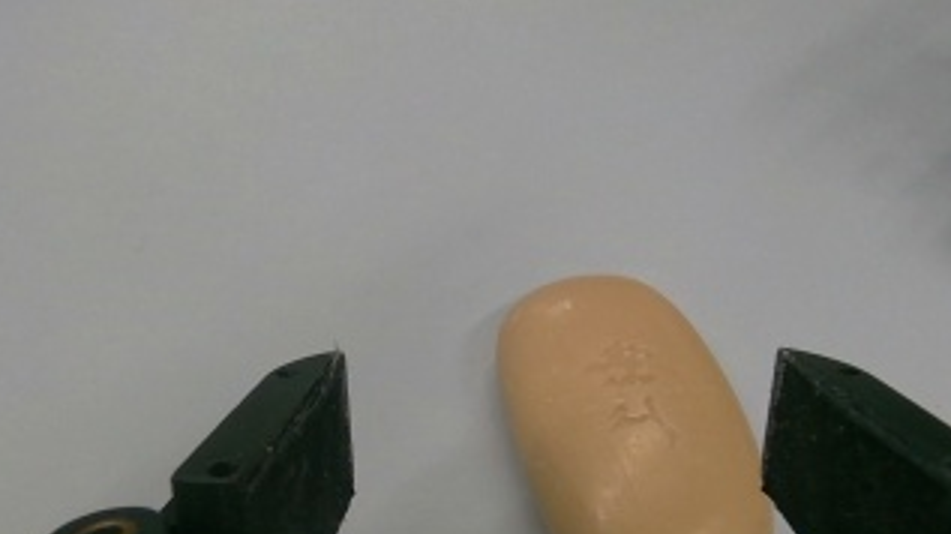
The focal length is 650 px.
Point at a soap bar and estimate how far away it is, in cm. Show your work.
Position in the image: (634, 442)
Opposite edges: (530, 476), (737, 403)
Span in pixels = √((737 − 530)² + (476 − 403)²) = 219 px
Physical span ≈ 5.5 cm
Distance from the camera = focal length × physical span / span in pixels = 650 × 5.5 / 219 = 16.3 cm
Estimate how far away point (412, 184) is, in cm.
23.5
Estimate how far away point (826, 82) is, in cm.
27.2
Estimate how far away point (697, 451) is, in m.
0.15
